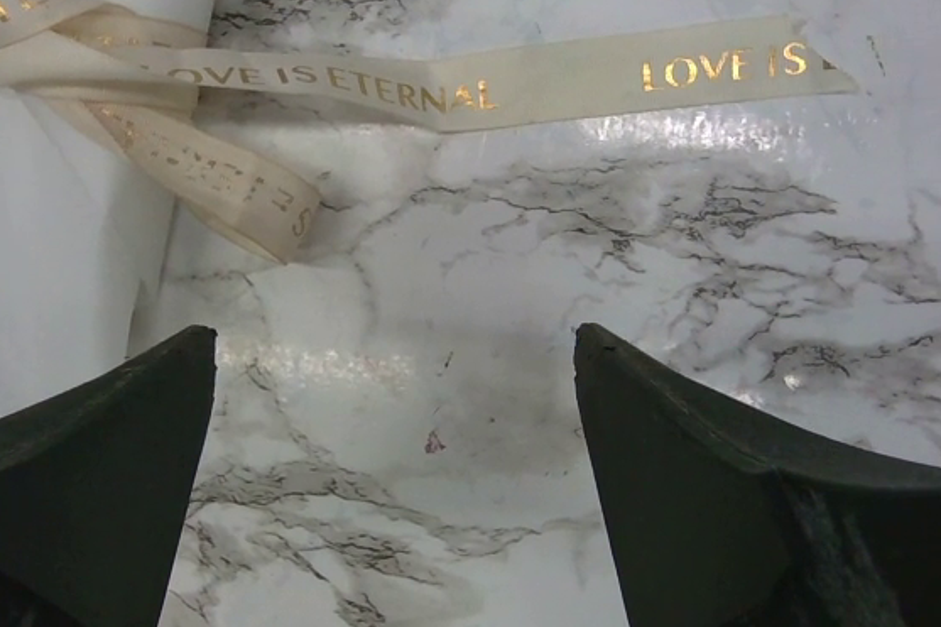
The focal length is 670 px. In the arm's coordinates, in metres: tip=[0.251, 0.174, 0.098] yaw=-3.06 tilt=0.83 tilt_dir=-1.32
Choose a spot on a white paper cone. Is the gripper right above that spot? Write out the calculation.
White paper cone: pixel (54, 227)
Where the gripper would land: (443, 298)
Error right in the picture ~ -0.114 m
Error up in the picture ~ 0.026 m
Picture right, in the arm's axes = (cos(yaw), sin(yaw)) = (cos(-3.06), sin(-3.06)) = (-0.997, -0.082)
Picture up, in the arm's axes = (-sin(yaw), cos(yaw)) = (0.082, -0.997)
Move = error right * picture right + error up * picture up = -0.114 * (-0.997, -0.082) + 0.026 * (0.082, -0.997) = (0.116, -0.017) m
Target = tip + move = (0.251, 0.174) + (0.116, -0.017) = (0.367, 0.157) m
Distance to move = sqrt(0.116**2 + (-0.017)**2) = 0.117 m
Lined up (within 0.02 m)? 0.117 >= 0.02, so no
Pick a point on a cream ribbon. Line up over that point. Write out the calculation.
Cream ribbon: pixel (119, 73)
Where the gripper would land: (443, 298)
Error right in the picture ~ -0.079 m
Error up in the picture ~ 0.068 m
Picture right, in the arm's axes = (cos(yaw), sin(yaw)) = (cos(-3.06), sin(-3.06)) = (-0.997, -0.082)
Picture up, in the arm's axes = (-sin(yaw), cos(yaw)) = (0.082, -0.997)
Move = error right * picture right + error up * picture up = -0.079 * (-0.997, -0.082) + 0.068 * (0.082, -0.997) = (0.084, -0.061) m
Target = tip + move = (0.251, 0.174) + (0.084, -0.061) = (0.335, 0.113) m
Distance to move = sqrt(0.084**2 + (-0.061)**2) = 0.104 m
Lined up before moving (within 0.02 m)? 0.104 >= 0.02, so no
